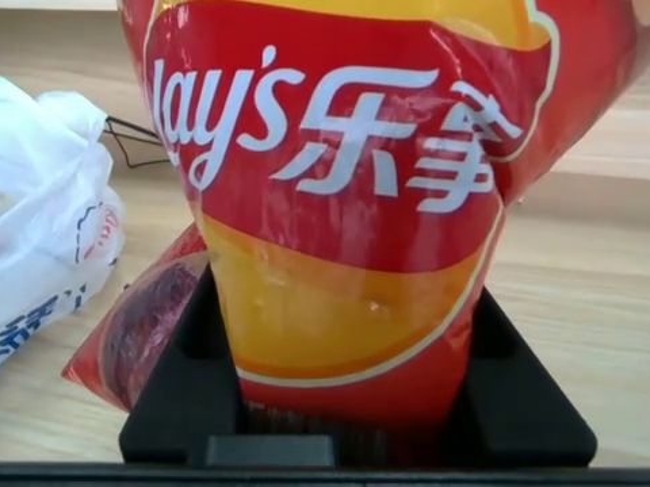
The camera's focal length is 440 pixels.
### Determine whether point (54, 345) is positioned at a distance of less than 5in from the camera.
no

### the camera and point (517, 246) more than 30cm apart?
yes

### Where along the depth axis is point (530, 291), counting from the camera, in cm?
32.4cm

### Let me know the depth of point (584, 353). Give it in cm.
27.0cm

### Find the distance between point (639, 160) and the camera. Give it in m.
0.460m

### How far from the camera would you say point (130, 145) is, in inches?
21.3in

